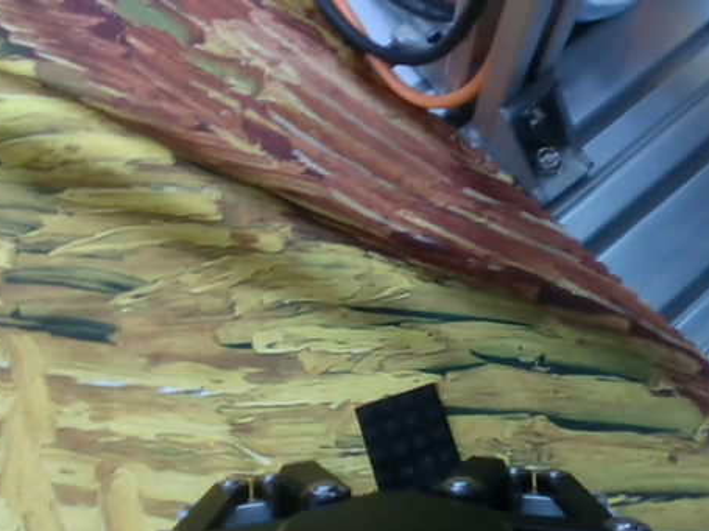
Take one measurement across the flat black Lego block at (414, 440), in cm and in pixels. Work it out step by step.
Actual size ~ 3.0 cm
Edge pixels: (368, 455), (450, 430)
Apparent size = sqrt((450 - 368)**2 + (455 - 430)**2) = 86 px
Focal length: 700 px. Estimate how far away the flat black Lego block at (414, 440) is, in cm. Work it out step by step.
Depth = focal length * actual size / apparent size = 700 * 3.0 / 86 = 24.4 cm
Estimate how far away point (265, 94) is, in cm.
28.4
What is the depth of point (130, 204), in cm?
25.8
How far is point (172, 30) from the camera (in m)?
0.290
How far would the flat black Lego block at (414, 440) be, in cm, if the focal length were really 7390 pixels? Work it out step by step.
Depth = focal length * actual size / apparent size = 7390 * 3.0 / 86 = 257.8 cm
